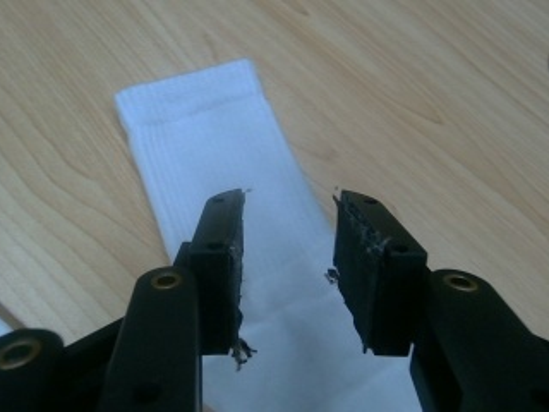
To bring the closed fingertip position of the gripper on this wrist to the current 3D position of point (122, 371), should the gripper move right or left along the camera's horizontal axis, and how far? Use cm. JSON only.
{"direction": "left", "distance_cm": 2.3}

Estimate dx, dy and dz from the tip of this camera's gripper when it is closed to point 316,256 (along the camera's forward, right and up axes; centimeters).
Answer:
(5.2, 1.6, -1.6)

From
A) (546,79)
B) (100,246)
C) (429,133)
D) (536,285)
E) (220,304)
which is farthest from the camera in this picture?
(546,79)

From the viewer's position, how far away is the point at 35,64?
0.178 meters

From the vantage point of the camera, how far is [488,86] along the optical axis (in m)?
0.221

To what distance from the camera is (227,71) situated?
18.9 centimetres

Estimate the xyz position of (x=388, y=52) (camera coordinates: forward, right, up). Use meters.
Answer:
(0.218, 0.065, 0.089)

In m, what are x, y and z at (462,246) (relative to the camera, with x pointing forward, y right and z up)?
(0.180, 0.088, -0.019)

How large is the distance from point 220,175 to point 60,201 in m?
0.070

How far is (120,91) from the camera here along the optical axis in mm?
173

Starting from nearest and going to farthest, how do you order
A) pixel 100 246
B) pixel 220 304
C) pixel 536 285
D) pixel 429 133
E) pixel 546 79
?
pixel 220 304
pixel 100 246
pixel 536 285
pixel 429 133
pixel 546 79

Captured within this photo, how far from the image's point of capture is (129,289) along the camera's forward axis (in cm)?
14.8

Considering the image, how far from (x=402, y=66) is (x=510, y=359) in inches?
7.67

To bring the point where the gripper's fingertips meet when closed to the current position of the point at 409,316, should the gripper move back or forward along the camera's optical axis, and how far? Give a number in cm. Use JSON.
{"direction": "back", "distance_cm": 3.4}

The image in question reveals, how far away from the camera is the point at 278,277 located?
158mm

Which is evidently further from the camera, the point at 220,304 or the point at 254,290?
the point at 254,290

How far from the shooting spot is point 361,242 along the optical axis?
8.8 cm

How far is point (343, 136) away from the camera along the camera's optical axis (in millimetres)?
192

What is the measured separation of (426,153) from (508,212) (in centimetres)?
4.9

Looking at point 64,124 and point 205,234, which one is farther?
point 64,124

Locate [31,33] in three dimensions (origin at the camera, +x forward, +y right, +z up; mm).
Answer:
(184, -125, 89)

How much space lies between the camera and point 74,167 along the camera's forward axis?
0.532 ft

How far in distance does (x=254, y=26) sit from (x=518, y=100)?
0.157 meters

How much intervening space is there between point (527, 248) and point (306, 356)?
122 mm

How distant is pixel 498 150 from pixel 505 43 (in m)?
0.081

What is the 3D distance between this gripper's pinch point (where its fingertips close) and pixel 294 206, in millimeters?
60

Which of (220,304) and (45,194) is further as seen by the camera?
(45,194)
